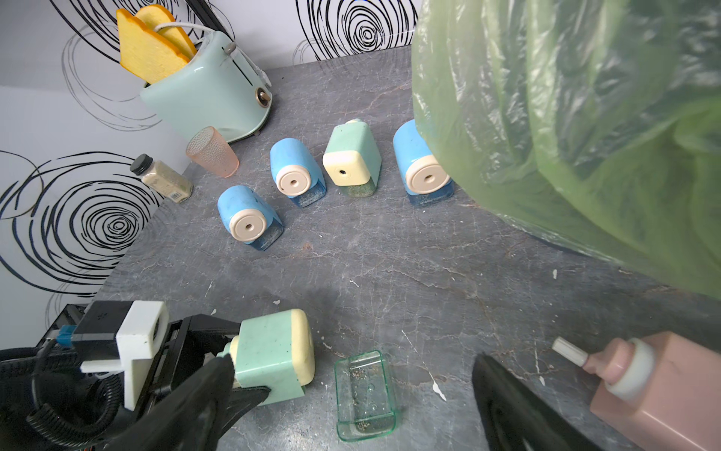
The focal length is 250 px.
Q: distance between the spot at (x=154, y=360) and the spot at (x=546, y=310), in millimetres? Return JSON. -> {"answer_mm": 358}
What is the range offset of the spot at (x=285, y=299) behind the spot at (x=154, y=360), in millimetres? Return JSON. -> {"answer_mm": 119}
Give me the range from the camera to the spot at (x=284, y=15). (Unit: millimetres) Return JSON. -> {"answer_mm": 608}
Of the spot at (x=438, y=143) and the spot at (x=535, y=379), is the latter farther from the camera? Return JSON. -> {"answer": true}
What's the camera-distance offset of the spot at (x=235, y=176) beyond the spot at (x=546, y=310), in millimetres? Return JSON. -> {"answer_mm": 309}
